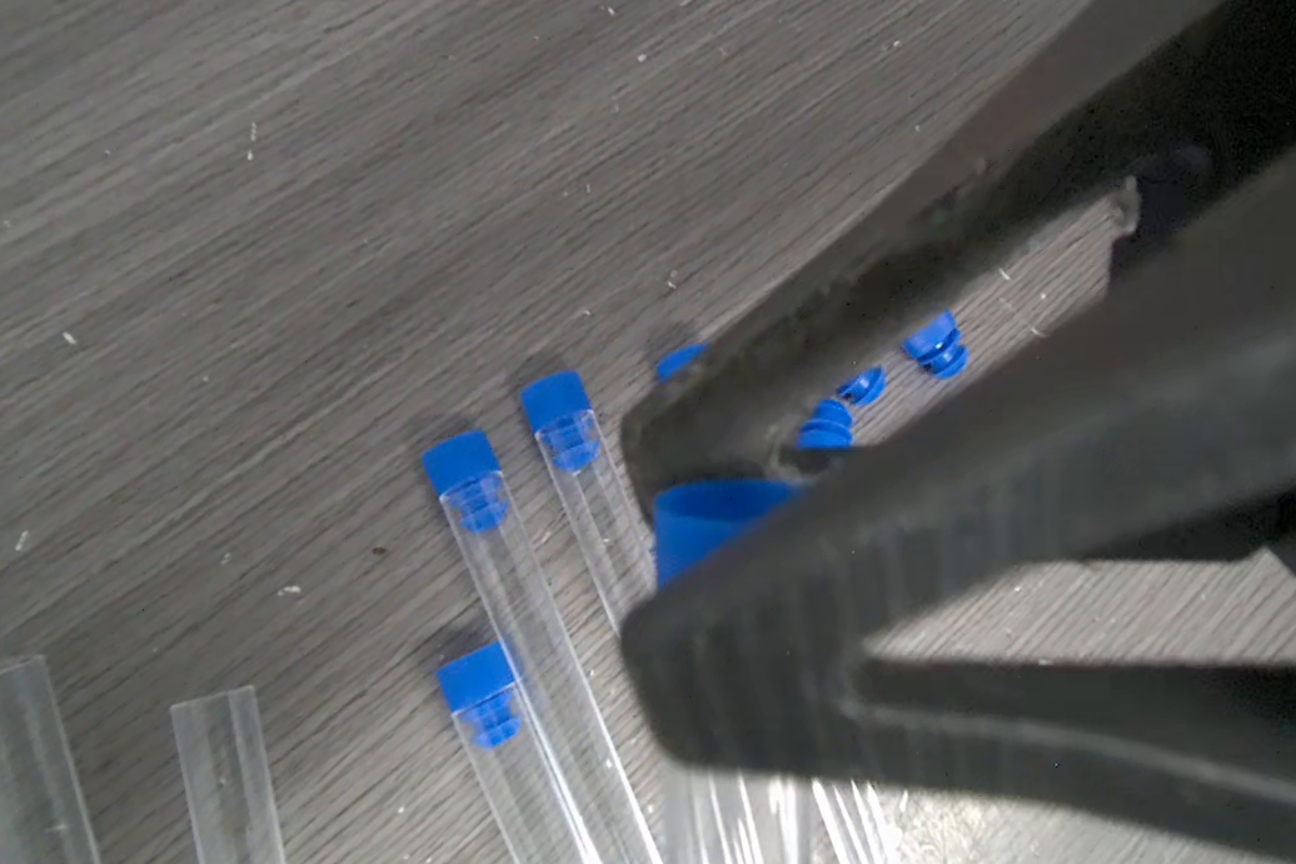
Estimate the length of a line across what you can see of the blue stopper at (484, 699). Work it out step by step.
Physical span ≈ 2.0 cm
Edges: (465, 656), (503, 741)
Span in the image = sqrt((503 - 465)^2 + (741 - 656)^2) = 93 px
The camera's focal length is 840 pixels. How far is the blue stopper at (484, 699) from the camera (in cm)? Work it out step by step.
Distance = focal length * physical span / span in the image = 840 * 2.0 / 93 = 18.1 cm
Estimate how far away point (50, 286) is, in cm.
18.6
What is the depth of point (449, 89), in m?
0.215
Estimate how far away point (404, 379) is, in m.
0.203
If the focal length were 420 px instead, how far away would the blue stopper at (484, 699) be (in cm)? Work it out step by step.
Distance = focal length * physical span / span in the image = 420 * 2.0 / 93 = 9.0 cm
